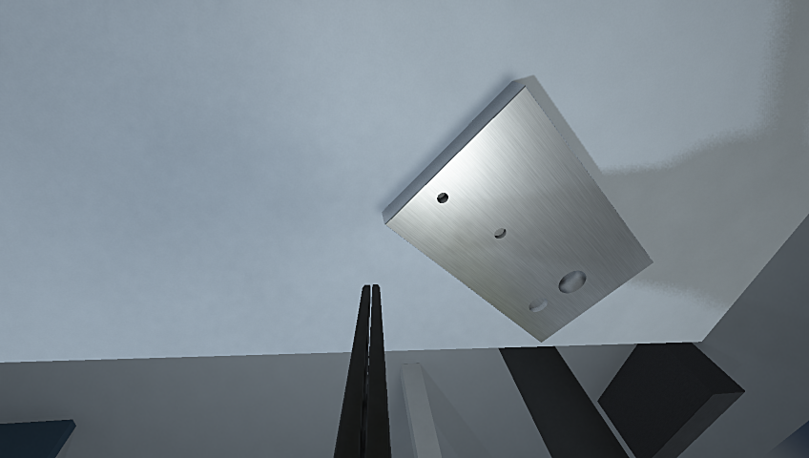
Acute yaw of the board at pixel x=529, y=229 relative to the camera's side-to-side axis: 45°
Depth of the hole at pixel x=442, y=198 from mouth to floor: 7 mm
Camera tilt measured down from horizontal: 58°
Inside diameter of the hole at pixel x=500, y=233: 7 mm
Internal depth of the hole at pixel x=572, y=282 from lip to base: 12 mm
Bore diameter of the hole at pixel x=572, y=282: 20 mm
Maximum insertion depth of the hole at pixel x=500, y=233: 3 mm
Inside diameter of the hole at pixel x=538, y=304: 14 mm
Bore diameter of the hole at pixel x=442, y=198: 6 mm
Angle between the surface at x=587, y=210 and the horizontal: 0°
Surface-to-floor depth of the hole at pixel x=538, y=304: 4 mm
